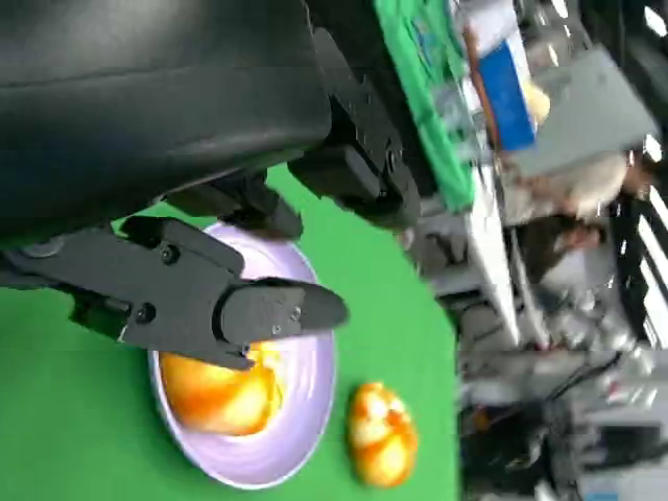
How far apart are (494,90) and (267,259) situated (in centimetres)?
80.2

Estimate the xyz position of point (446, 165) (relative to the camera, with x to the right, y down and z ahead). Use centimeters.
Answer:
(24.3, -19.9, 93.8)

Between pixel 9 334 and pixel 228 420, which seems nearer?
pixel 9 334

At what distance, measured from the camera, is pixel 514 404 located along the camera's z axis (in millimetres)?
2547

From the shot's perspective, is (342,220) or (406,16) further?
(406,16)

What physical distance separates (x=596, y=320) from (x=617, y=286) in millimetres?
1738

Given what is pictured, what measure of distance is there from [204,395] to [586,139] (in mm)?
1341

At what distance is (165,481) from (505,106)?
3.204 ft

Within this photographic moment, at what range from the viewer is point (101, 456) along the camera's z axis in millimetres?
215

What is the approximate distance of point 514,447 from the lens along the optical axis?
2.515 m

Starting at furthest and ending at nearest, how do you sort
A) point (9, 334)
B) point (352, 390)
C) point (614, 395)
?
point (614, 395) > point (352, 390) > point (9, 334)

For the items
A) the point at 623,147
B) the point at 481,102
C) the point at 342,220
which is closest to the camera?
the point at 342,220

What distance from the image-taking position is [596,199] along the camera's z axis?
2129 millimetres

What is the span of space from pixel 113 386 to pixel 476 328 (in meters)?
3.634

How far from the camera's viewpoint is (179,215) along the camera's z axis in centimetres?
31.0

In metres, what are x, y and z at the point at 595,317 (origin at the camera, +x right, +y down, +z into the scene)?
(1.600, 0.413, 2.550)

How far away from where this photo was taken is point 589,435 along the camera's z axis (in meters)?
2.562

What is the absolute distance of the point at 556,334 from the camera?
2647 mm

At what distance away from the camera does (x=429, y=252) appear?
3408 millimetres

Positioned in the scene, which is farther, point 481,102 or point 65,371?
point 481,102

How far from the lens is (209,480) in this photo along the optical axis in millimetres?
266

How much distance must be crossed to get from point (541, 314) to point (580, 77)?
1.715m

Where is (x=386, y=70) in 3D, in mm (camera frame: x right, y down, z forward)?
(92, -356, 800)
